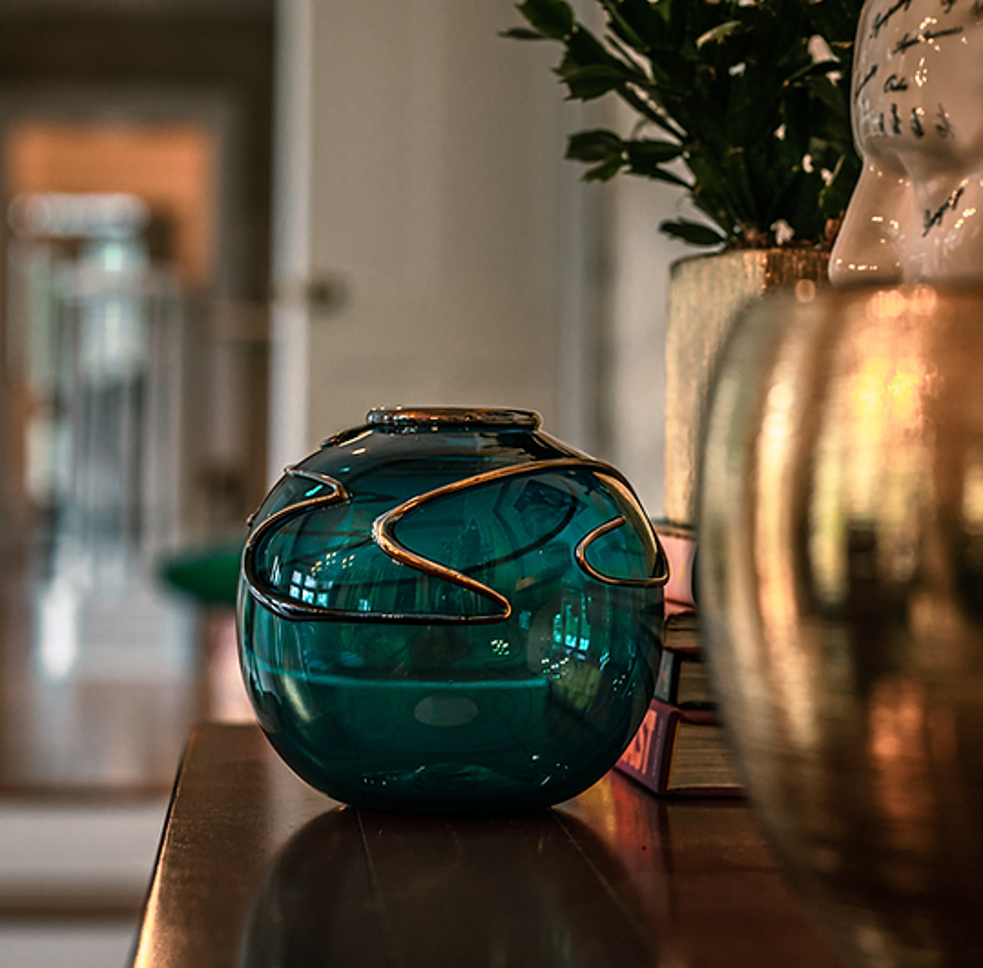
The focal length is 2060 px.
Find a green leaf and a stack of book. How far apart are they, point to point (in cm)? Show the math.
Green leaf: at (693, 232), depth ≈ 114.5 cm
Stack of book: at (681, 700), depth ≈ 98.3 cm
Gap across the image ≈ 24.4 cm
Depth gap = 114.5 - 98.3 = 16.2 cm
Distance = √(gap across the image² + depth gap²) = √(24.4² + 16.2²) = 29.3 cm
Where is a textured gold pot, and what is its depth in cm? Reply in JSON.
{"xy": [704, 336], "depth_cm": 108.5}
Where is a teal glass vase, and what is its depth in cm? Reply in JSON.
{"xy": [449, 613], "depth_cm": 86.4}
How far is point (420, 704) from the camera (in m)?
0.877
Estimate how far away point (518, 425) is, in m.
0.939
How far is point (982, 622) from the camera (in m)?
0.618
